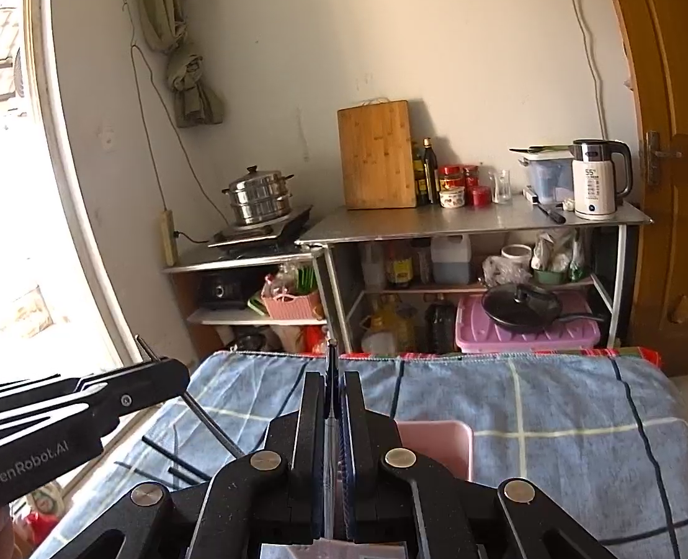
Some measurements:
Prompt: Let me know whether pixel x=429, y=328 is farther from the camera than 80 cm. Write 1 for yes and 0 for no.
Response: 1

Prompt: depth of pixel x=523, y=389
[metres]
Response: Roughly 0.459 m

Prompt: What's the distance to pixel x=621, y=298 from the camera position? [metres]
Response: Roughly 1.044 m

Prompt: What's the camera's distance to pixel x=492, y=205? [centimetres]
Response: Roughly 132.9 cm

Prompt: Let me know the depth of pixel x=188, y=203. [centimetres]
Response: Roughly 162.6 cm

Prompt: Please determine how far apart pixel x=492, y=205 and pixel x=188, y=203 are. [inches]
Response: Roughly 51.2 in

